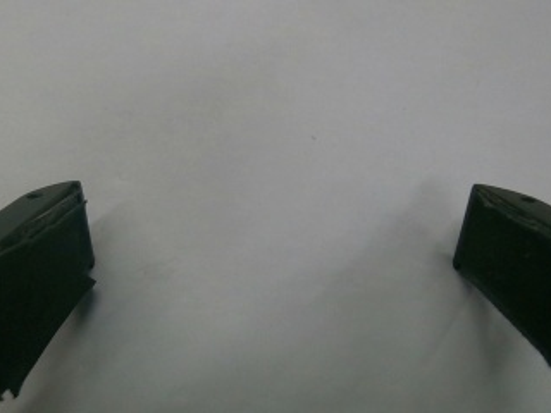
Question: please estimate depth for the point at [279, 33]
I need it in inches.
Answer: 6.1 inches

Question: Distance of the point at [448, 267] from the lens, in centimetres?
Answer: 13.5 centimetres

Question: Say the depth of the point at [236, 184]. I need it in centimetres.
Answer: 13.6 centimetres

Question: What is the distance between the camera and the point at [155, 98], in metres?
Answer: 0.143 metres

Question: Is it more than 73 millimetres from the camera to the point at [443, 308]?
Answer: yes

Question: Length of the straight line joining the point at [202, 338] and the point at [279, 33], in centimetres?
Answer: 12.3 centimetres

